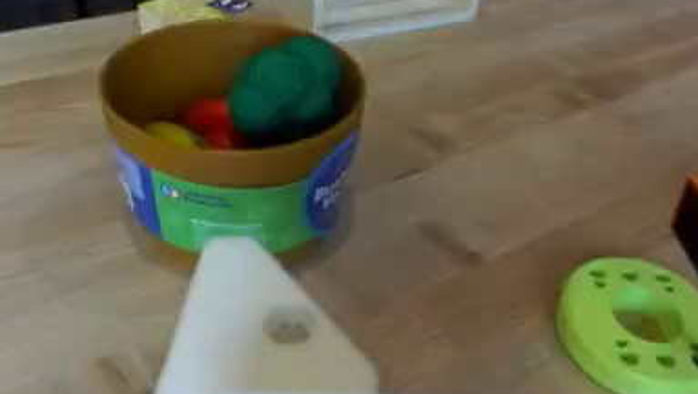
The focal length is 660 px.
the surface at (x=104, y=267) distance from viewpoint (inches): 15.4
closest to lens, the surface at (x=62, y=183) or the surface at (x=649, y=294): surface at (x=649, y=294)
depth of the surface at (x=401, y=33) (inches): 25.5
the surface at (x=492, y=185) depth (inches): 18.6
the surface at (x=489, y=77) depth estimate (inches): 23.3
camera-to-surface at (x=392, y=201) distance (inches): 17.7
